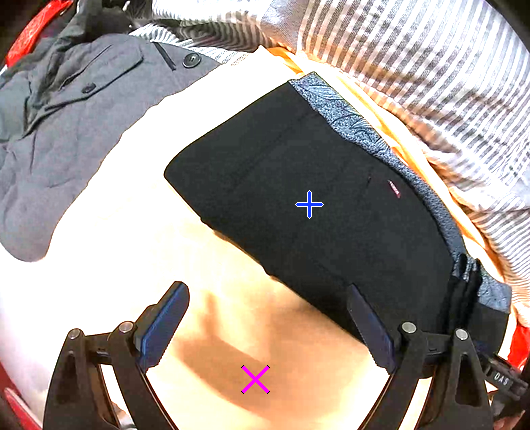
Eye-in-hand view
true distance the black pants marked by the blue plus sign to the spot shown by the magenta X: 0.155 m
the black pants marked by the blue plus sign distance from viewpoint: 0.164 m
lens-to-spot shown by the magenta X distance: 0.137 m
